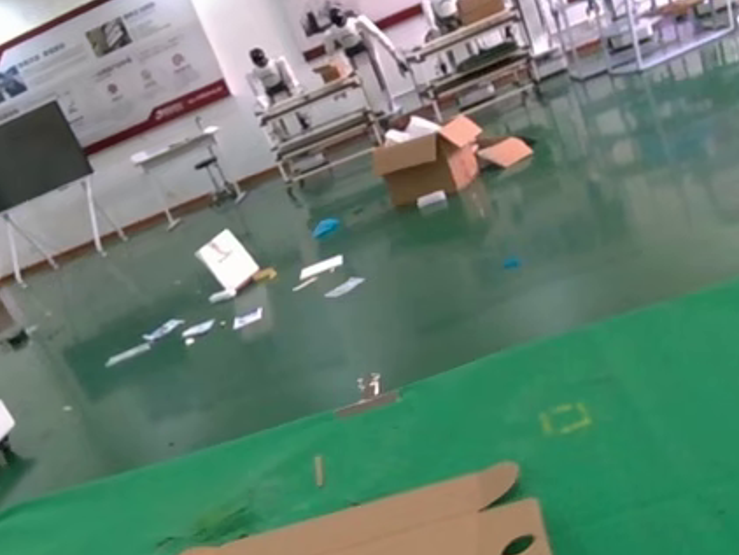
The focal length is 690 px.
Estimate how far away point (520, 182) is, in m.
4.34
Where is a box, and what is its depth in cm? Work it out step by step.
Position in the image: (431, 163)
Edge pixels: (386, 181), (476, 147)
Size in pixels = √((476 − 386)² + (181 − 147)²) = 96 px
True size ≈ 63.4 cm
Distance from the camera = focal length × true size / size in pixels = 690 × 63.4 / 96 = 455.7 cm
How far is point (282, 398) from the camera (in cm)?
275.4
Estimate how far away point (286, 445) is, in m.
0.74
